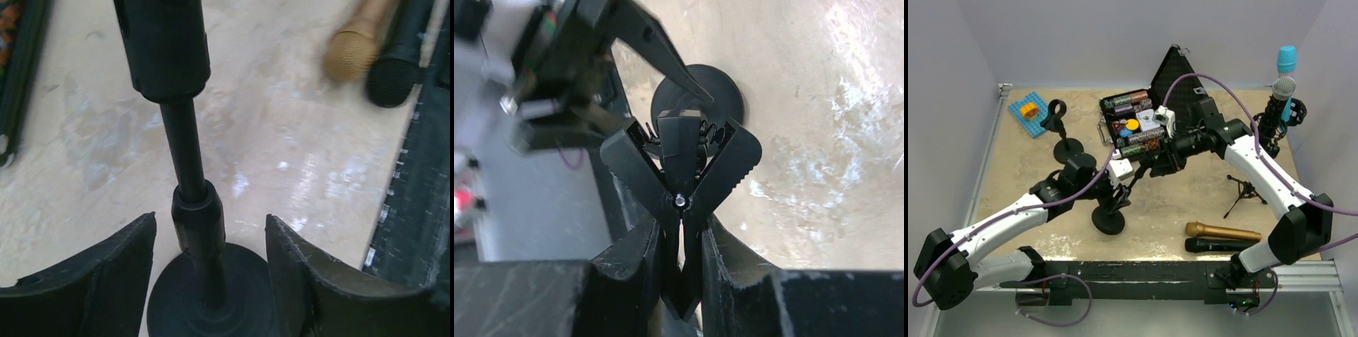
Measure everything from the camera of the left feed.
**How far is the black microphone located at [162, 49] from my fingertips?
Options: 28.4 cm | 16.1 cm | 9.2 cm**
9.2 cm

